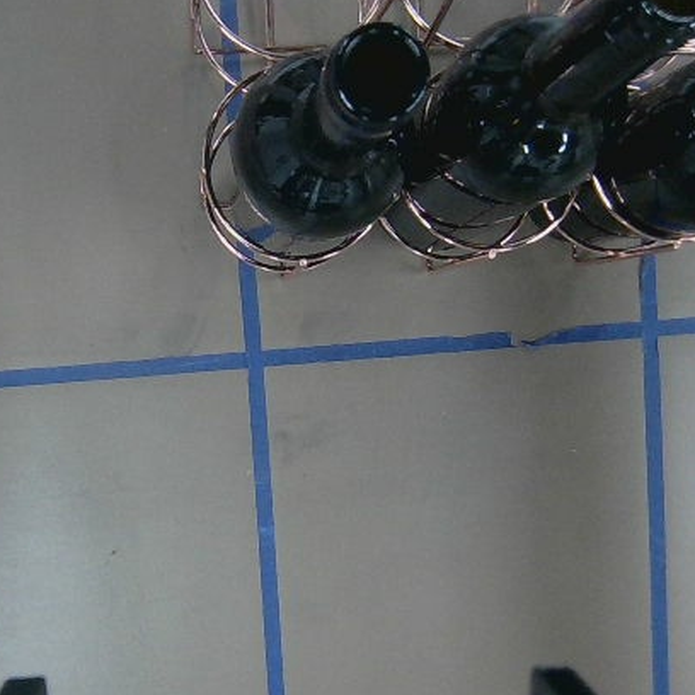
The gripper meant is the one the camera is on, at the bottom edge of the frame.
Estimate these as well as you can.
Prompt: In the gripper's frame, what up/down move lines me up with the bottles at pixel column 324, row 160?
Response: It's 13.1 centimeters up.

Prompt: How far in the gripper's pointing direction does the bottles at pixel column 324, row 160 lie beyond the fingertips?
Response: Estimated 12.7 centimeters.

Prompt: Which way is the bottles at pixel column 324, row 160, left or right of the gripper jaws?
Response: Should be right.

